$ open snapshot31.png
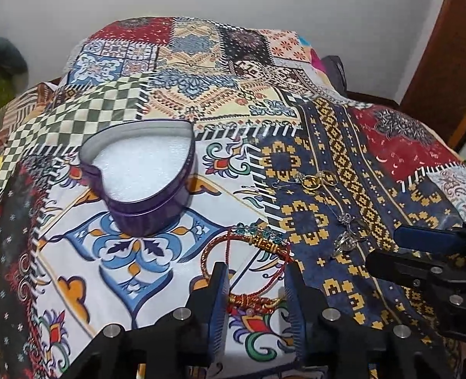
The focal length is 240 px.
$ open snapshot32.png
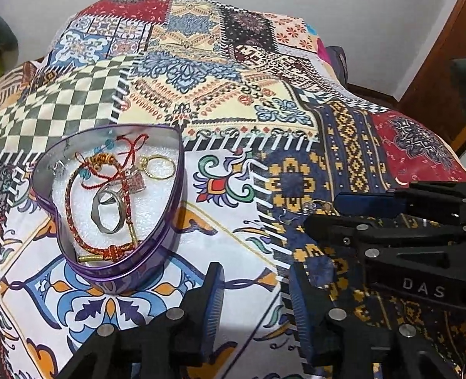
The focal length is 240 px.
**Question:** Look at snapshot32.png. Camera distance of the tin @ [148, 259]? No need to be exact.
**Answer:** 107 mm

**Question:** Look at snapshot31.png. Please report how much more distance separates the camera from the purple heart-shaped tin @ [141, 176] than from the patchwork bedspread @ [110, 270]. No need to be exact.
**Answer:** 32 mm

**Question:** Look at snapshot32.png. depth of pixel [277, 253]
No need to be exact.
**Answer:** 140 mm

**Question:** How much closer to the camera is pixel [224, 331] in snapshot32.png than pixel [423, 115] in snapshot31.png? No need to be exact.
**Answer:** 1318 mm

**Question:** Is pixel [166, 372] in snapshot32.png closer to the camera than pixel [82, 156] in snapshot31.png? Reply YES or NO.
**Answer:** YES

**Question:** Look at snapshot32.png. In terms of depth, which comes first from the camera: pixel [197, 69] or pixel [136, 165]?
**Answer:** pixel [136, 165]

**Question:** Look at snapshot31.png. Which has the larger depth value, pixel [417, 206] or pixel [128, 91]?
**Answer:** pixel [128, 91]

